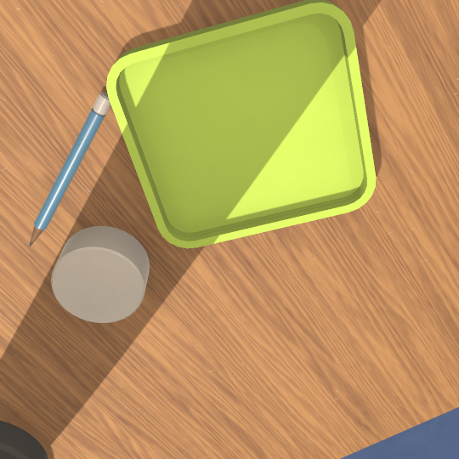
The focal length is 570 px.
Input: Sideways adjustment for the pen at (71, 164)? No need to be exact.
Output: Left by 9 centimetres
Input: Still short of the tray at (247, 124) after the jaws advance 50 centimetres straight ahead?
Output: No
Input: whats the distance to point (2, 331) from the gripper fingers
No need to be exact.
Output: About 31 centimetres
Input: I want to touch point (146, 124). How should I move, in my own frame? No need to be exact.
Output: Left by 5 centimetres; up by 4 centimetres; forward by 21 centimetres
Input: Say whether the cylinder at (101, 274) is less than 10 centimetres from the pincer tips.
Output: No
Input: For the hand to aim right at the tray at (247, 124), up or down according to its camera?
Output: Up
Input: In this image, how far are the gripper's fingertips from point (87, 180)? No need to be exact.
Output: About 24 centimetres
